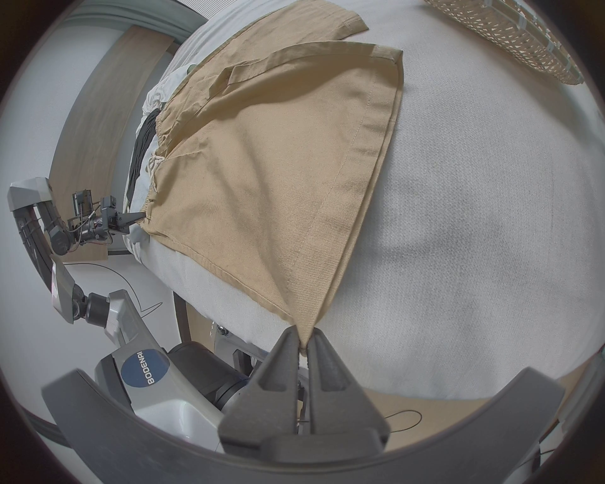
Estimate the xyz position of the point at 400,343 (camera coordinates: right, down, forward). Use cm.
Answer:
(7.4, 7.6, 9.9)

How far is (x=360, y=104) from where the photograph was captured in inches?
4.00

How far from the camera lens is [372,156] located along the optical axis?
0.098m

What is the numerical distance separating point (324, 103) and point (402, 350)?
212 millimetres

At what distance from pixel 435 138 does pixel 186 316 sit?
5.160ft

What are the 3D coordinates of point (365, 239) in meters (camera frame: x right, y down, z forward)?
(0.045, -0.002, 0.111)

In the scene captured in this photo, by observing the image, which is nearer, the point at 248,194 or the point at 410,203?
the point at 410,203

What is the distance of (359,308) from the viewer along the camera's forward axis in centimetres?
11.4

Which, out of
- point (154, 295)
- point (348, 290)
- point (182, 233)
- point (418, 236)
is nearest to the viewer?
point (418, 236)

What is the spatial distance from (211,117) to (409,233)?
10.98 inches

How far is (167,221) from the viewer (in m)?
0.232

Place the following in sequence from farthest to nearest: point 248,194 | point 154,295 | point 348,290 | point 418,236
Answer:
point 154,295 > point 248,194 > point 348,290 > point 418,236

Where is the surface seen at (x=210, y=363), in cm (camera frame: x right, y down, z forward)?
(-17.6, 23.1, 24.1)

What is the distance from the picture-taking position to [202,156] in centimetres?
19.3

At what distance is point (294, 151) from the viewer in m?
0.124

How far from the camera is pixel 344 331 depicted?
119 mm

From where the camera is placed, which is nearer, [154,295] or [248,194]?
[248,194]

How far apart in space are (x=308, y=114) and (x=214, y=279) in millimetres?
214

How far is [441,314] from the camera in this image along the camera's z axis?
0.086 metres

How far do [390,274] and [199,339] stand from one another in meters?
1.483

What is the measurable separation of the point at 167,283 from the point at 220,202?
278 mm

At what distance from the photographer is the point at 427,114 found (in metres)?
0.081

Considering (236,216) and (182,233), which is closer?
(236,216)
